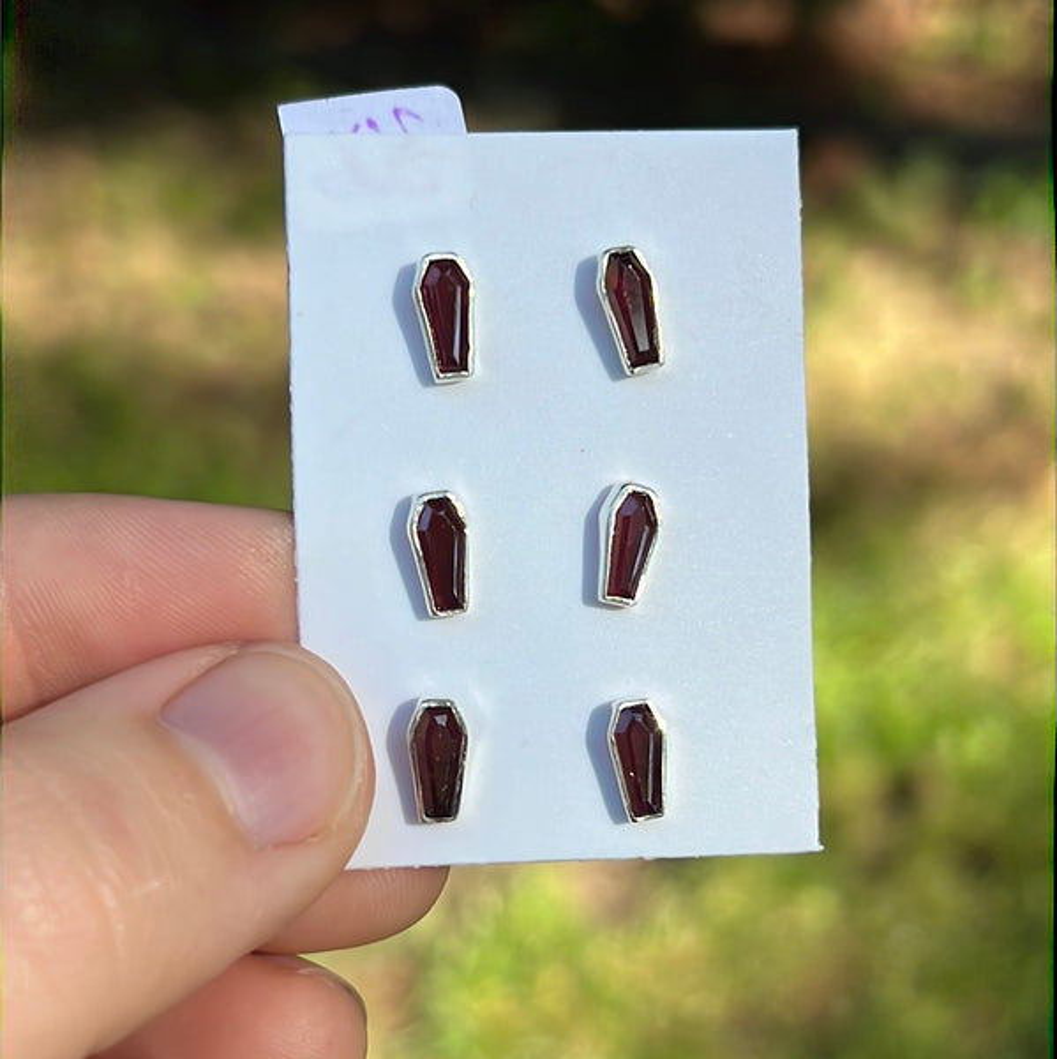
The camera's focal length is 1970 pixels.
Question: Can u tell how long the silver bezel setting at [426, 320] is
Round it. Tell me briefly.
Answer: Around 1cm, longest side.

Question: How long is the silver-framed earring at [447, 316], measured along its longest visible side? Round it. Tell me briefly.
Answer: Roughly 1cm at its longest.

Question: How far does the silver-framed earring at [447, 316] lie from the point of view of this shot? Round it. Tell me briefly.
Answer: Close to 16cm.

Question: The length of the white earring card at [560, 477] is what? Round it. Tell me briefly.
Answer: Around 6cm, longest side.

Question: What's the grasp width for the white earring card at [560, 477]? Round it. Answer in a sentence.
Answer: I'd say 4cm.

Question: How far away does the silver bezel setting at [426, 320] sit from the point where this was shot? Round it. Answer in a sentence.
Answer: The camera is 16cm from the silver bezel setting at [426, 320].

